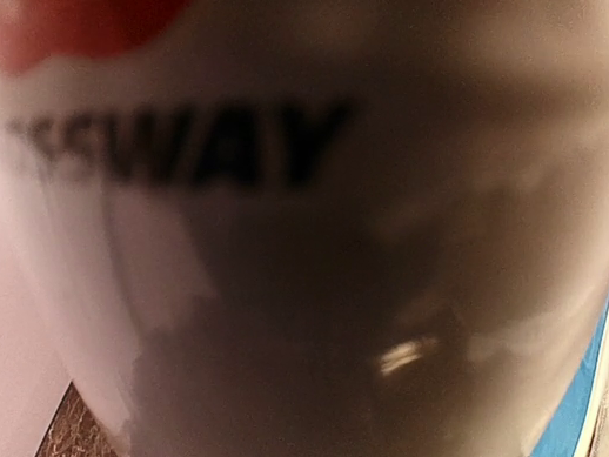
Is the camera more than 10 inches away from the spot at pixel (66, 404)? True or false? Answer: True
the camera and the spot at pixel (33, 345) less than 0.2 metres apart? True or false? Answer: False
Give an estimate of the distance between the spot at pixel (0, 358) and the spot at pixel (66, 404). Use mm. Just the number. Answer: 114
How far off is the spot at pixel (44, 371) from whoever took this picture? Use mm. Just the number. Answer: 488
